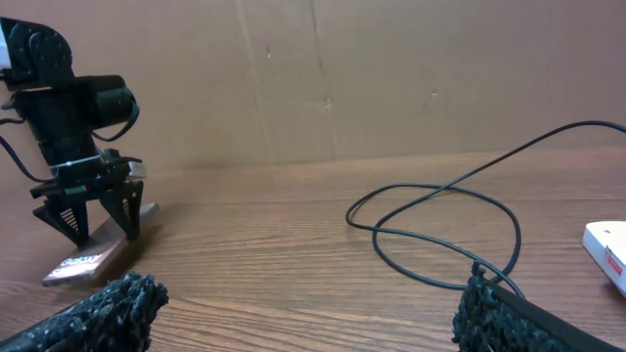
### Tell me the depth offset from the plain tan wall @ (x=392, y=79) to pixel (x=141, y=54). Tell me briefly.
0.117 m more distance.

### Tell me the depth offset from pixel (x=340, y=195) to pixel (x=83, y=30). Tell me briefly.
0.176 m more distance.

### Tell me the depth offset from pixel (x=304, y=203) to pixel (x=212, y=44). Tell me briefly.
0.108 m more distance.

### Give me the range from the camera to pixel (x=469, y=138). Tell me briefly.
Around 0.566 m.

